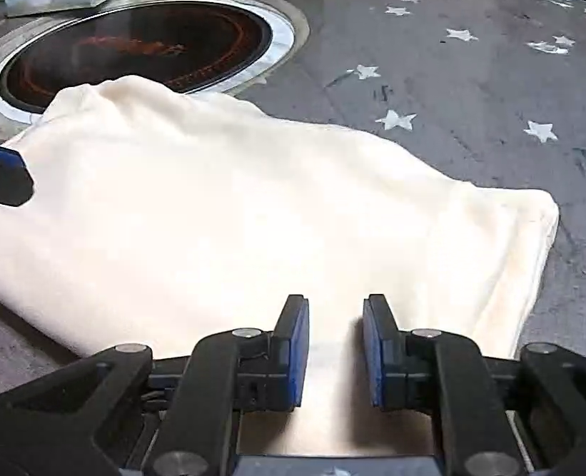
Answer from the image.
(1) How much more distant than the surface at (572, 328) is the surface at (347, 106)? A rough figure will do. Tell me briefly.
Solution: The surface at (347, 106) is 13 centimeters farther back.
(2) Does the surface at (479, 421) or the surface at (288, 189) sit farther from the camera? Tell me briefly.
Solution: The surface at (288, 189) lies farther out.
(3) ok so the surface at (160, 178) and the surface at (400, 66), which one is further away from the camera in this shot
Tell me briefly.
Solution: Farther: the surface at (400, 66)
(4) How far is the surface at (96, 171) from me, looking through this camera? A rough figure will do. Tell me briefly.
Solution: The camera is 23 centimeters from the surface at (96, 171).
(5) distance the surface at (479, 421) and the surface at (160, 178)
A rough figure will do. Tell me briefly.
Solution: Looks like 19 centimeters.
(6) What's the straight distance from the surface at (400, 66) over to the surface at (572, 328)? A rough figure will do. Tell me briefly.
Solution: Close to 24 centimeters.
